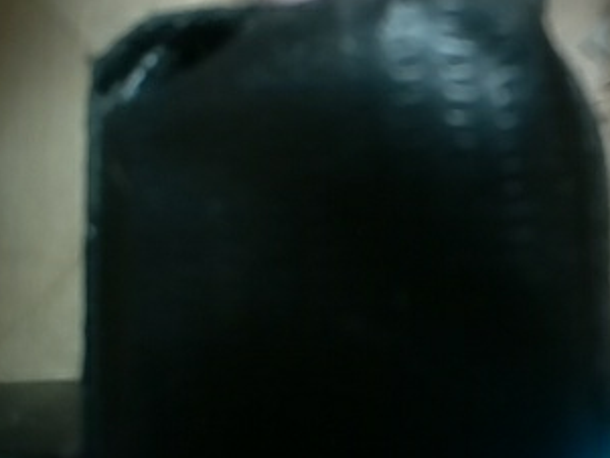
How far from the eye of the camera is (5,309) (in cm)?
18.5

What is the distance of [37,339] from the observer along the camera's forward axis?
0.605ft

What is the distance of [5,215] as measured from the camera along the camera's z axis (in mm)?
186

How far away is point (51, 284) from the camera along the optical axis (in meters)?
0.185

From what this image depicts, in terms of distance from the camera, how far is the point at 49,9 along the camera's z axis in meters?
0.188

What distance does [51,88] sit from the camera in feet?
0.614

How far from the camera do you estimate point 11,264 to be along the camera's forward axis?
186 millimetres

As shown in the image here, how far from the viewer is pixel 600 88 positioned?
17.6 centimetres
